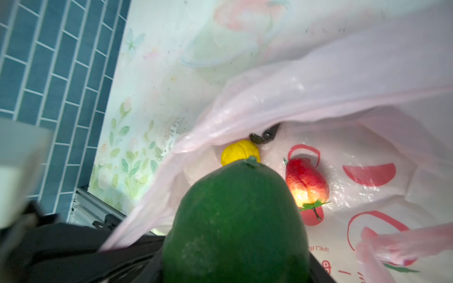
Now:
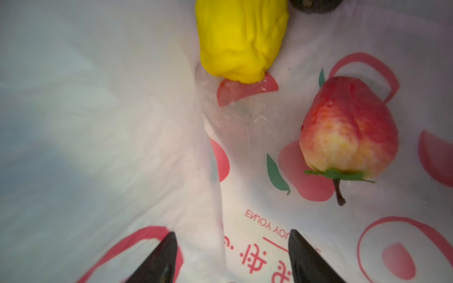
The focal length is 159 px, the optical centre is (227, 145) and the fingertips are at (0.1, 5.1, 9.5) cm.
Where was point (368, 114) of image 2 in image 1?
[305, 174]
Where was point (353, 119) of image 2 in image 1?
[300, 180]
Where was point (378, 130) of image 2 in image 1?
[311, 180]
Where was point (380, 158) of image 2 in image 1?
[319, 191]
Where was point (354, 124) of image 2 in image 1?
[301, 181]
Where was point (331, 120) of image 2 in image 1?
[292, 183]
